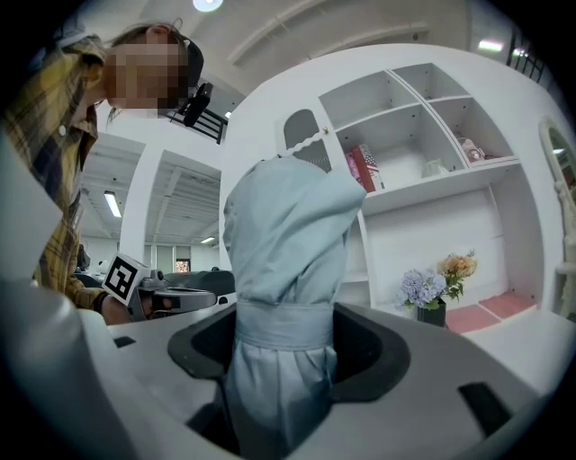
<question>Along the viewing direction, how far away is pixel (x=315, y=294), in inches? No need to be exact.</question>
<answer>~3 in</answer>
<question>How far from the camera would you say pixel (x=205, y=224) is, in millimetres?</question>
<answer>~3553 mm</answer>
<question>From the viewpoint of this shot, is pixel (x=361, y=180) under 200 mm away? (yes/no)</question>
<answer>No</answer>
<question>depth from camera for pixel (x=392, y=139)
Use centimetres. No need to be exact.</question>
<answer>~47 cm</answer>
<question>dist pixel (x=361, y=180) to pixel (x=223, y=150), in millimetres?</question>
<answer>~1978 mm</answer>
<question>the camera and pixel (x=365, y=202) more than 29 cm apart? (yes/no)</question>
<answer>Yes</answer>
